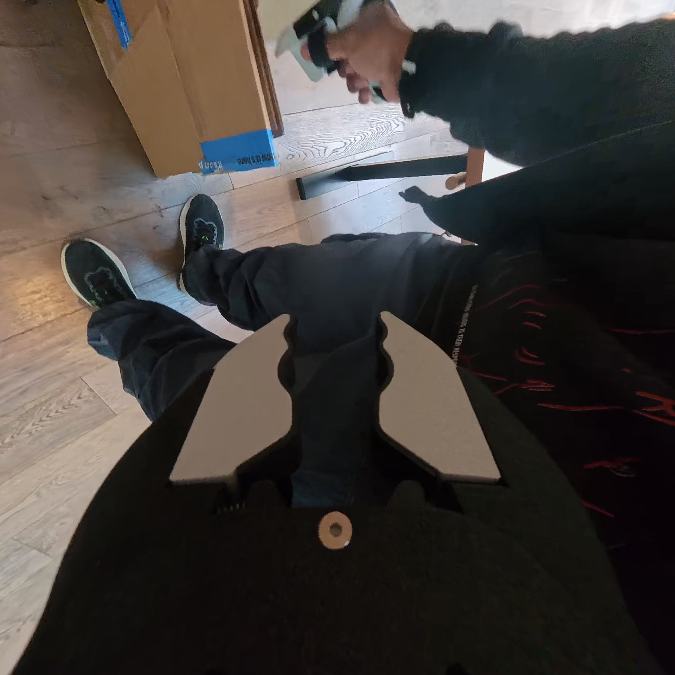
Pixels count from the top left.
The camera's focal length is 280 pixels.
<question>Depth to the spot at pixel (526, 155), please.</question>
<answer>Roughly 28.7 cm</answer>
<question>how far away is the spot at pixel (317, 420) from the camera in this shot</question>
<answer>Roughly 22.2 cm</answer>
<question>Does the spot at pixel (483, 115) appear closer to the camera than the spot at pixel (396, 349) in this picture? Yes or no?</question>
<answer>No</answer>
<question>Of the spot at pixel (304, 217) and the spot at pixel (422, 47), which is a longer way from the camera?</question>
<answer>The spot at pixel (304, 217)</answer>
